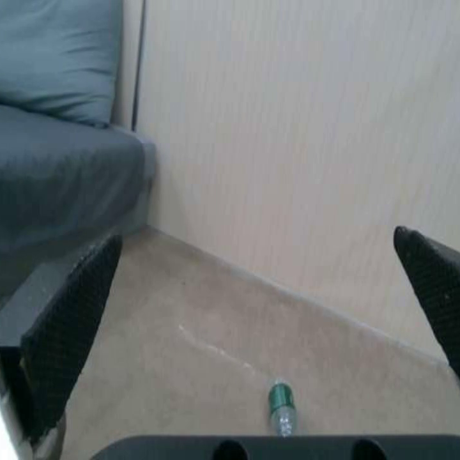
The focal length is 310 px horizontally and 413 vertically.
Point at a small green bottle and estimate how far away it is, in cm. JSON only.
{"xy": [280, 406], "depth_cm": 63.6}
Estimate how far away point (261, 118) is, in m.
1.085
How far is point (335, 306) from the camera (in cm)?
113.1
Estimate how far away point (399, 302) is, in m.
1.042
